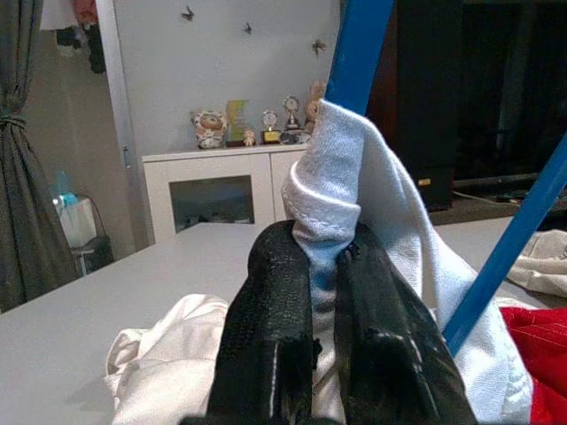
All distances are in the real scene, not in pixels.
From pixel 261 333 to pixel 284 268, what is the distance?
16mm

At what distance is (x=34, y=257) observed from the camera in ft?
3.843

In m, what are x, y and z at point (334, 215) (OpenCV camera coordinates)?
(0.010, 0.000, 0.075)

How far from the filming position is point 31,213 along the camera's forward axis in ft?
3.790

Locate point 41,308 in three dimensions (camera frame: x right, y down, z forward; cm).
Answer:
(-35.5, 13.6, 51.2)

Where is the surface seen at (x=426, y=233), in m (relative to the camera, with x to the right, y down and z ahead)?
(0.033, 0.005, 0.085)

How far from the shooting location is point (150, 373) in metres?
0.217

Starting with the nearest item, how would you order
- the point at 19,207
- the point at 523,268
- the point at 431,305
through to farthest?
1. the point at 431,305
2. the point at 523,268
3. the point at 19,207

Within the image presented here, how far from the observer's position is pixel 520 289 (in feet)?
1.539

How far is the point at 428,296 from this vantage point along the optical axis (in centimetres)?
9.0

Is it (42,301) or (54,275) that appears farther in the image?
(54,275)

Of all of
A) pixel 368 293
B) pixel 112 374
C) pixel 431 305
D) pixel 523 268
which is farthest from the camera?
pixel 523 268

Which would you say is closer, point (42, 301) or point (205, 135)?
point (42, 301)

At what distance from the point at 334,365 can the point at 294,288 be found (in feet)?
0.084

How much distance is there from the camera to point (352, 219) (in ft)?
0.256

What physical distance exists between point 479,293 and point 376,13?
0.068 m

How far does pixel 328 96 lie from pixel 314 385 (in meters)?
0.063

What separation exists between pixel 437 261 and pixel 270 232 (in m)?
0.041

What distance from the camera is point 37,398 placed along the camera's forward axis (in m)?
0.321

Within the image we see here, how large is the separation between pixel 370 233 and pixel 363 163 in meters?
0.018

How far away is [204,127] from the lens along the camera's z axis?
1.338 m

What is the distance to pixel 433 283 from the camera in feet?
0.290

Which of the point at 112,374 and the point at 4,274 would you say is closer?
the point at 112,374
